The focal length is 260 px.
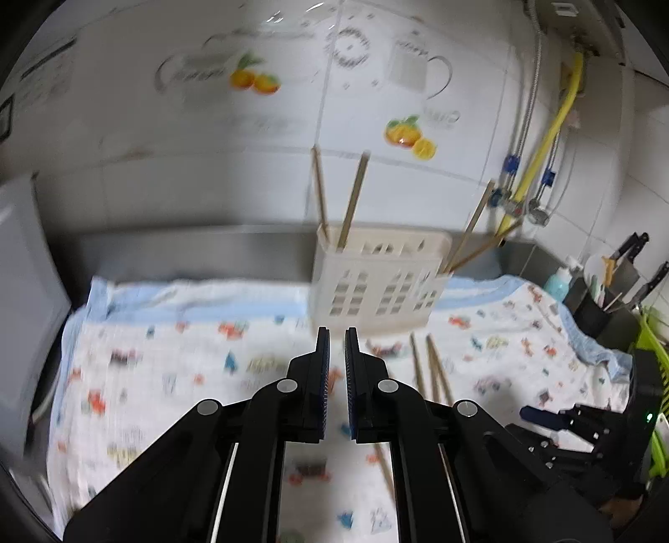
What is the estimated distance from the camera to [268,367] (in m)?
0.29

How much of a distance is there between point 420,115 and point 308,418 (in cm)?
41.1

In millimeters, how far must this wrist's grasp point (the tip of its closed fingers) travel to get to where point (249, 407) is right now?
68

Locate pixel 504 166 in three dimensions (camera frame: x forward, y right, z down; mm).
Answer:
(423, 349, -216)

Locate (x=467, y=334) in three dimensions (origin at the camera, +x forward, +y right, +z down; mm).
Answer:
(396, 226, 111)

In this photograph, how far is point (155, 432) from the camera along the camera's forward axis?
181 millimetres

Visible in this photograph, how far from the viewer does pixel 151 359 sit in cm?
25.3

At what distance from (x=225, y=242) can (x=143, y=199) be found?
15.0cm

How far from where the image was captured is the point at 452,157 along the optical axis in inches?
15.28

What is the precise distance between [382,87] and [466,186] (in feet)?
0.82

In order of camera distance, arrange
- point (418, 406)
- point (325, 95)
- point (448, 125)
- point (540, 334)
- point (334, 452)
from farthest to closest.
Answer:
point (540, 334) → point (448, 125) → point (325, 95) → point (334, 452) → point (418, 406)

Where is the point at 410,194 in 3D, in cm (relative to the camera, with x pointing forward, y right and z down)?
(41.1, 12.4, -12.9)

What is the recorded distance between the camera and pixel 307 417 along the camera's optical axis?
0.227ft

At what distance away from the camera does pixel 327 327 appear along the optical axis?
33.8 centimetres

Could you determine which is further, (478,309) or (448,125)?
(478,309)

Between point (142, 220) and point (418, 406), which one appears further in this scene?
point (142, 220)

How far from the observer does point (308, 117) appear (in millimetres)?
300

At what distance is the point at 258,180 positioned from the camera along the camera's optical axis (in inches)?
13.09

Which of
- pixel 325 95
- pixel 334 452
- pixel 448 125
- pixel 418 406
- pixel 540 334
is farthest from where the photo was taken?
pixel 540 334

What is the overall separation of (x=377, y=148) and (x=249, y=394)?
0.37m

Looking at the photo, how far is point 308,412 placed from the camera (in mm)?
71

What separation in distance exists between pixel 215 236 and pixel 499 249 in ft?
1.95

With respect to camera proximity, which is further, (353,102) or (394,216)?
(394,216)

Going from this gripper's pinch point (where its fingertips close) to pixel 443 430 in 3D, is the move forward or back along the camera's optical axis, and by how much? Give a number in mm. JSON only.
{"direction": "back", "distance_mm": 68}

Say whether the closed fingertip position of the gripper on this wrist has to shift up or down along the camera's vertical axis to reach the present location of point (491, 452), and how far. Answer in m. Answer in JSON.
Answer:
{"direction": "down", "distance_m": 0.017}

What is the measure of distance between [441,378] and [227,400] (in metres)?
0.28

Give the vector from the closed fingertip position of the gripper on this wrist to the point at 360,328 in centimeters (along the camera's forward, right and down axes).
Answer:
(21.8, 3.3, 4.6)
